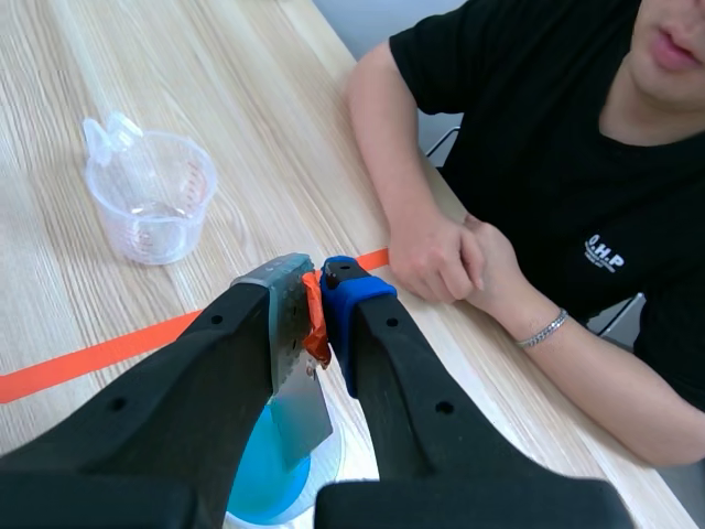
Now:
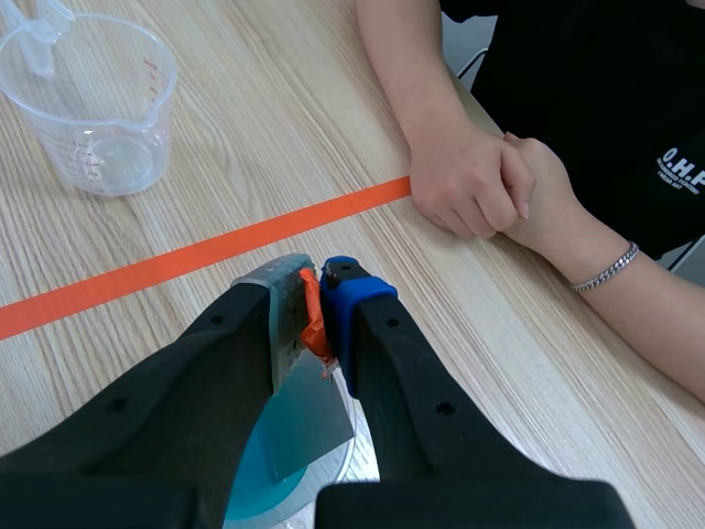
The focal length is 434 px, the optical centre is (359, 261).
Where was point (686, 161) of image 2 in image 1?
[605, 246]
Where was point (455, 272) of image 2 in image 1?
[422, 330]
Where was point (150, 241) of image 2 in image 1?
[182, 301]
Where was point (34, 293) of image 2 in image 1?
[94, 343]
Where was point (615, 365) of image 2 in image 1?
[550, 408]
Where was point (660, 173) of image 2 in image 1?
[586, 254]
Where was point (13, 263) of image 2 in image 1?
[78, 318]
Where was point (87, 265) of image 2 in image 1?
[134, 320]
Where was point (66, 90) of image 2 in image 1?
[124, 181]
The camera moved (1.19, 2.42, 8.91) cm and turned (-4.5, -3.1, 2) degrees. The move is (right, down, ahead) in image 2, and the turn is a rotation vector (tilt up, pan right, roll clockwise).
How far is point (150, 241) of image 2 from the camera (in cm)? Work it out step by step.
In image 1: (182, 301)
Lens distortion: small
With the camera's turn undone = (182, 301) rotated by (4.5, 3.1, -2) degrees = (210, 272)
Disparity in x = 210 - 150 = 60 px
Pixels from centre = 210 - 359 = -149 px
Depth = (focal length * move right - pixels from centre * move ahead) / disparity = (434 * 1.19 - (-149) * 8.91) / 60 = (516.46 - (-1327.59)) / 60 = 1844.05 / 60 = 30.7 cm
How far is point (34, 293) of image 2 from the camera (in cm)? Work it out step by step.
In image 1: (94, 343)
Lens distortion: small
With the camera's turn undone = (94, 343) rotated by (4.5, 3.1, -2) degrees = (130, 315)
Disparity in x = 130 - 34 = 96 px
Pixels from centre = 130 - 359 = -229 px
Depth = (focal length * move right - pixels from centre * move ahead) / disparity = (434 * 1.19 - (-229) * 8.91) / 96 = (516.46 - (-2040.39)) / 96 = 2556.85 / 96 = 26.6 cm
